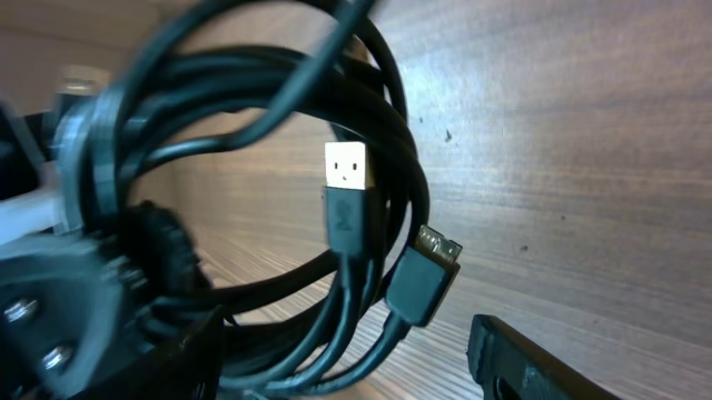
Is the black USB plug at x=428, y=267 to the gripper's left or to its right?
Right.
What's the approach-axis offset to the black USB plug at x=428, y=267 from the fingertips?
14 mm.
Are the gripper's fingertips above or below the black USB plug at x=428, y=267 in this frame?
Below.
